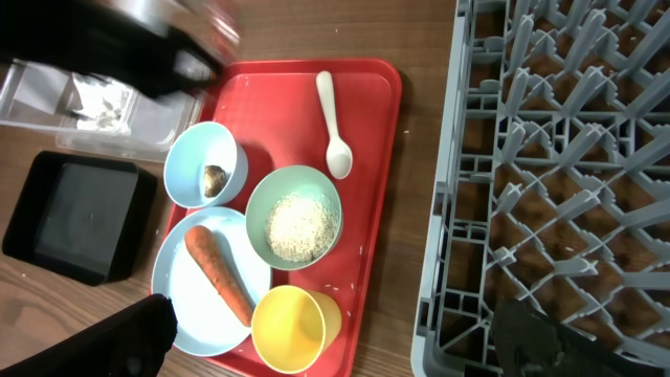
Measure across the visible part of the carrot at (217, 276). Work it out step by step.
Actual span ≈ 13.6 cm
Edge pixels: (193, 227), (242, 324)
Span in pixels = √((242 − 193)² + (324 − 227)²) = 109 px
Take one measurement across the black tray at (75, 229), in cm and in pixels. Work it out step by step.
Actual span ≈ 19.3 cm
Edge pixels: (61, 274), (99, 158)
Span in pixels = √((99 − 61)² + (274 − 158)²) = 122 px
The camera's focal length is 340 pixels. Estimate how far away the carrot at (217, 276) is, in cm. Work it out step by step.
Depth = focal length × actual span ÷ span in pixels = 340 × 13.6 ÷ 109 = 42.4 cm
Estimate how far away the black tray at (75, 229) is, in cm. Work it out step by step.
Depth = focal length × actual span ÷ span in pixels = 340 × 19.3 ÷ 122 = 53.8 cm
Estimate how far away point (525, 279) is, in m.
0.32
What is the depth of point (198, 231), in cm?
43.1
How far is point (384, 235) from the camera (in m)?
0.39
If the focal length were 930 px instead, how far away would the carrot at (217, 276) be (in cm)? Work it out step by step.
Depth = focal length × actual span ÷ span in pixels = 930 × 13.6 ÷ 109 = 116.0 cm
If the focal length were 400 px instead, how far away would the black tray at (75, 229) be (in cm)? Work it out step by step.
Depth = focal length × actual span ÷ span in pixels = 400 × 19.3 ÷ 122 = 63.3 cm
